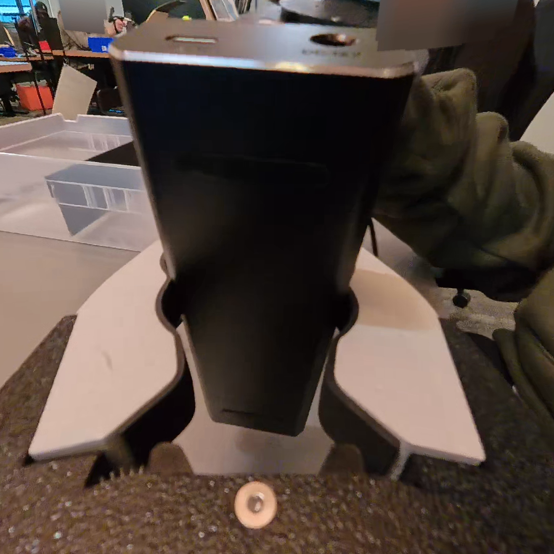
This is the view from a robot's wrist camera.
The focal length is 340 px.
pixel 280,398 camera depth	5.1 inches.
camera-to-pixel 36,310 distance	11.3 inches.
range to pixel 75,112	115.3 inches.
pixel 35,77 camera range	145.1 inches.
